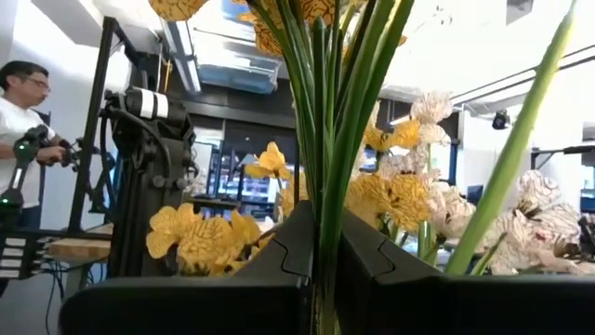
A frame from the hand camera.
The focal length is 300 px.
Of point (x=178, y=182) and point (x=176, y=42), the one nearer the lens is point (x=178, y=182).
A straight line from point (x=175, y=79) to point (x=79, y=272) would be 3.72 metres long.
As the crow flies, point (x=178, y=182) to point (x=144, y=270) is 0.10 metres.
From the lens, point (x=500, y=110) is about 4.72 metres away.
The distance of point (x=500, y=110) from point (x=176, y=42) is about 4.76 metres.
